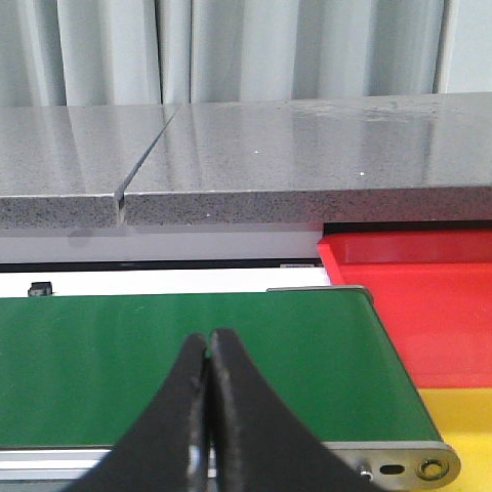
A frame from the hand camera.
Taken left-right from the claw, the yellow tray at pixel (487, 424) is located 18.2 cm to the right.
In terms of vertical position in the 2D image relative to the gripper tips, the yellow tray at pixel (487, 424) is further down.
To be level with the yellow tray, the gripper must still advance 17.5 cm.
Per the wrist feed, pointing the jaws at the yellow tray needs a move down.
